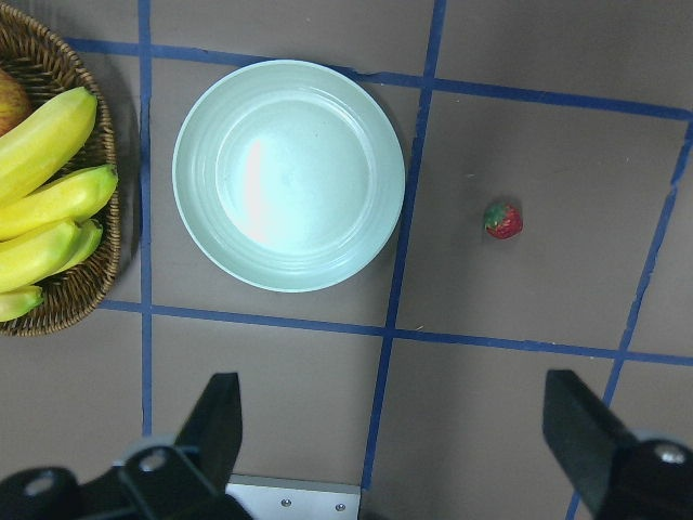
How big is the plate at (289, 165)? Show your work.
Real span ≈ 19.6 cm
Edges: (279, 291), (298, 61)
Apparent span = √((298 - 279)² + (291 - 61)²) = 231 px
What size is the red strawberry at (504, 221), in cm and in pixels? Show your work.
Real span ≈ 3.2 cm
Edges: (484, 221), (522, 221)
Apparent span = 522 - 484 = 38 px
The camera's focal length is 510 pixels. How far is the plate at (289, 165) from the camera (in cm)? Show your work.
Distance from the camera = focal length · real span / apparent span = 510 · 19.6 / 231 = 43.3 cm
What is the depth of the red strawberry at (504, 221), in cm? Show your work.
Distance from the camera = focal length · real span / apparent span = 510 · 3.2 / 38 = 42.9 cm
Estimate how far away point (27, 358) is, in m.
0.509
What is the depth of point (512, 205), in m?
0.463
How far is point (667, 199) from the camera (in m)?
0.463
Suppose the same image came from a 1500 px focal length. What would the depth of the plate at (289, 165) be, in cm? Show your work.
Distance from the camera = focal length · real span / apparent span = 1500 · 19.6 / 231 = 127.3 cm
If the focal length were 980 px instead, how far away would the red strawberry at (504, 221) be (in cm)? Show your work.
Distance from the camera = focal length · real span / apparent span = 980 · 3.2 / 38 = 82.5 cm
